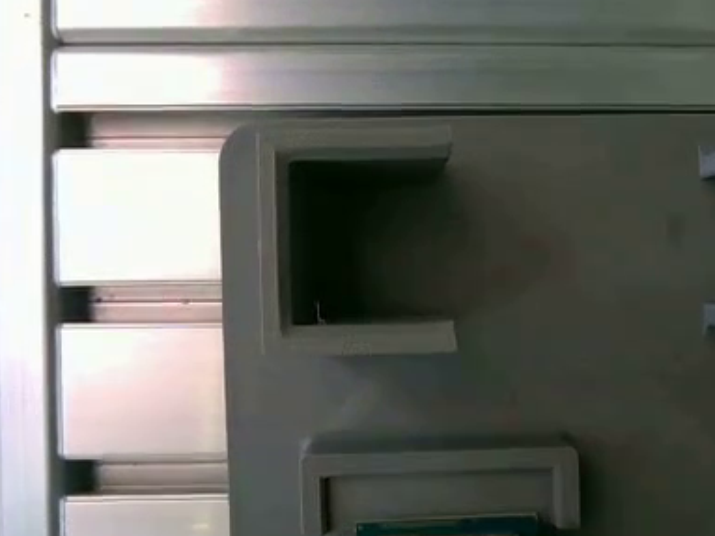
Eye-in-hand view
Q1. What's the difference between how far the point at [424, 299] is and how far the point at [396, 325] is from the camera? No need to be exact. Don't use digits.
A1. three centimetres

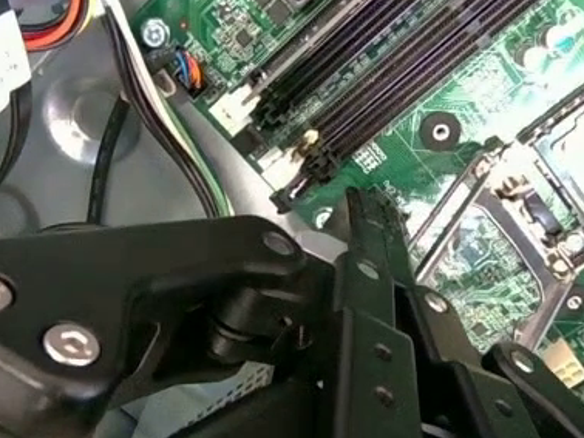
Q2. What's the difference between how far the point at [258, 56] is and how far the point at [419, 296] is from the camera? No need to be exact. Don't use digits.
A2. five centimetres

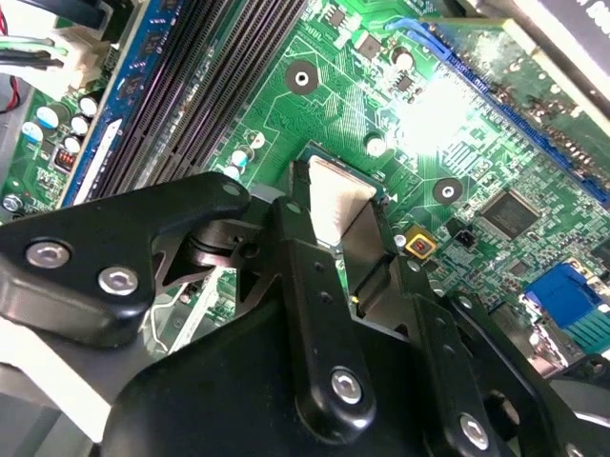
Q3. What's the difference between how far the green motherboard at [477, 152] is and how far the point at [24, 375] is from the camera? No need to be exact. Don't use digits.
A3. nine centimetres

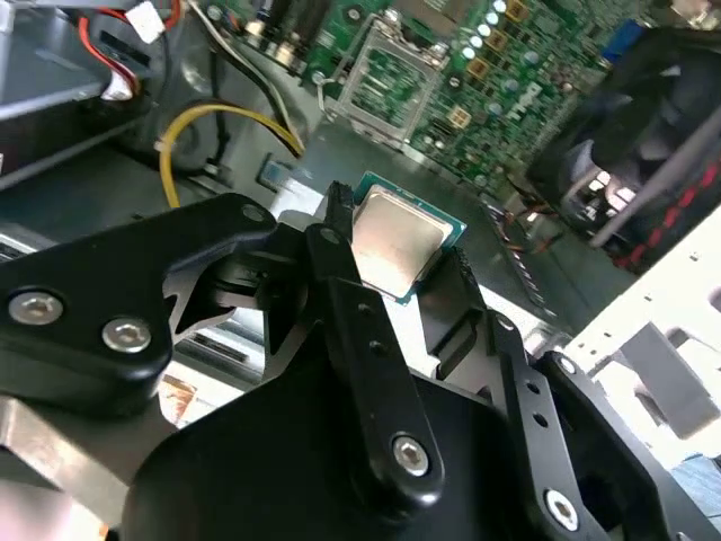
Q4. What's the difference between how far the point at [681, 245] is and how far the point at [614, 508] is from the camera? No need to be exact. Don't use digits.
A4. eight centimetres

